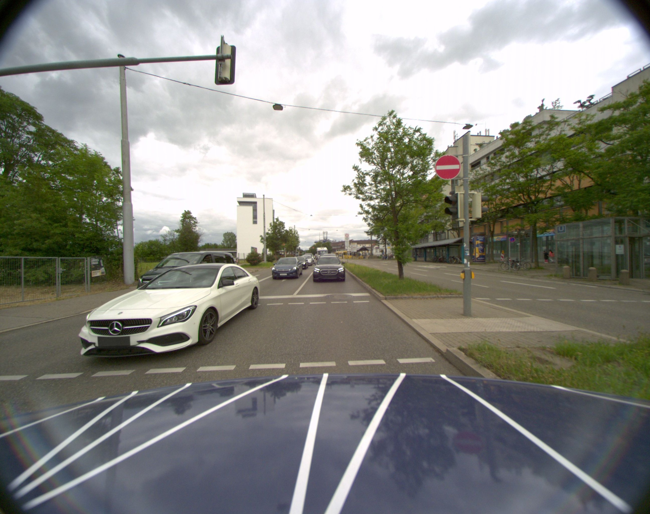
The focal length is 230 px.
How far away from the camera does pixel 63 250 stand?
11.0 meters

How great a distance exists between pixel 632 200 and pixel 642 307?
1058 cm

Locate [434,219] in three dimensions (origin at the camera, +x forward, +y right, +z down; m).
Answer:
(39.55, 18.74, -6.87)

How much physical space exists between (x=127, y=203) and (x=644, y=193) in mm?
27852

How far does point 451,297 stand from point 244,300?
6.56m

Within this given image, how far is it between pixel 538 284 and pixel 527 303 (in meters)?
7.48

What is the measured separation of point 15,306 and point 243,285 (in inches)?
323

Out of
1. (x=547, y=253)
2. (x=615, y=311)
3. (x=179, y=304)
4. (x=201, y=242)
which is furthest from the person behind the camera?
(x=201, y=242)

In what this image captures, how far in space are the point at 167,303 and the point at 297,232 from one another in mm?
66465

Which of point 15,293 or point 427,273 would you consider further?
point 427,273

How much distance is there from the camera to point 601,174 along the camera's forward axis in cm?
1448

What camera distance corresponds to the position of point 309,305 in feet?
25.1

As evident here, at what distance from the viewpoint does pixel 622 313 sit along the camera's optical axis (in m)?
6.42

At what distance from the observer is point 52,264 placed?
10248mm

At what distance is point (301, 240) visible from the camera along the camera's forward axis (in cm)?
7008

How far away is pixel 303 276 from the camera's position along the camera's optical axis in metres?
18.0

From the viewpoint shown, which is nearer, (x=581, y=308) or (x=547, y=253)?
(x=581, y=308)

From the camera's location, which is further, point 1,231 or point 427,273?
point 427,273

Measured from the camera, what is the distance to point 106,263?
11.2 metres

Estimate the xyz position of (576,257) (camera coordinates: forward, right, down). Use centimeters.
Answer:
(1493, 1634, -12)

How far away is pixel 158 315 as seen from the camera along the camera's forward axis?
358 centimetres

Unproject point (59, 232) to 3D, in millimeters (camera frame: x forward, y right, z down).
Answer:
(9868, -11544, -1179)

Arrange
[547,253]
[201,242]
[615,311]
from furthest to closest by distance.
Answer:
[201,242] → [547,253] → [615,311]
